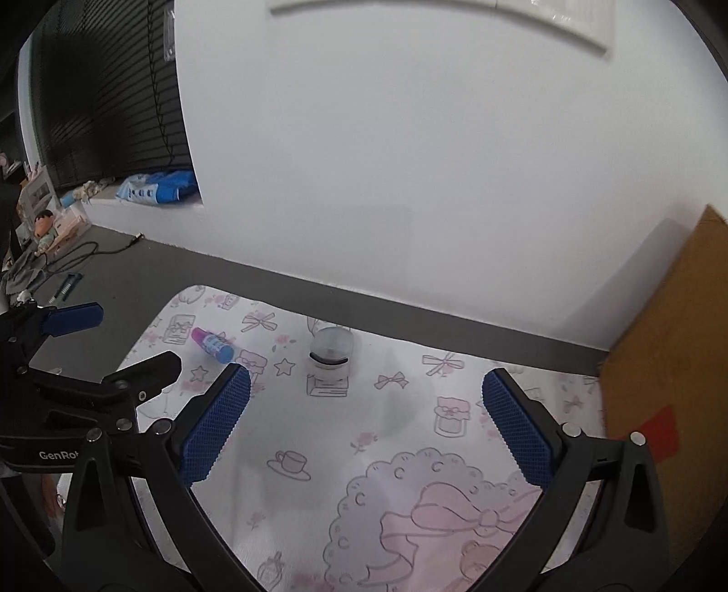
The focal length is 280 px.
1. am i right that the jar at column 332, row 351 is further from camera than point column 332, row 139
Yes
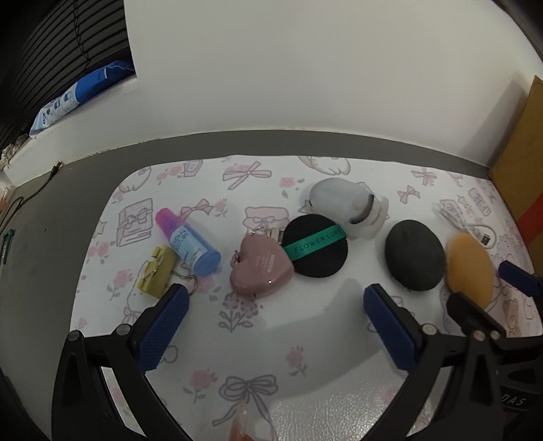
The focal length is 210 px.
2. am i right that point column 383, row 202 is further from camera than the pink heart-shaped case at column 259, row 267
Yes
